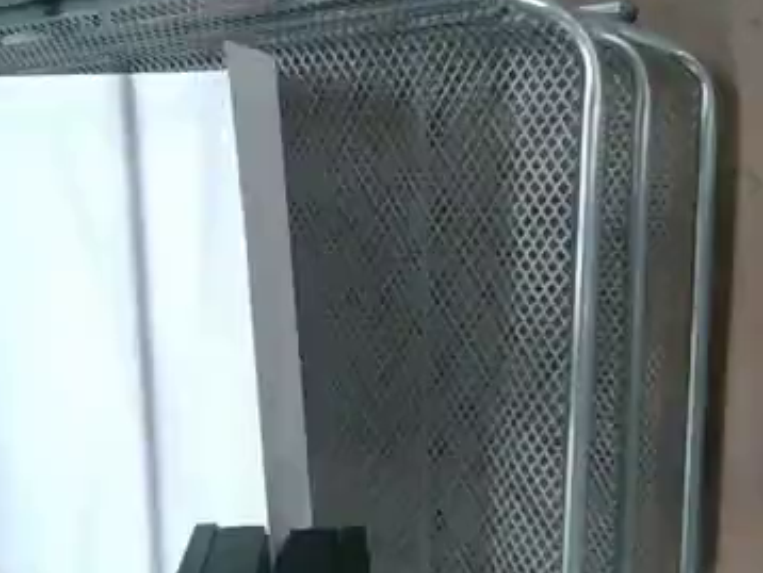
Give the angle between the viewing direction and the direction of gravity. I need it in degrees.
27
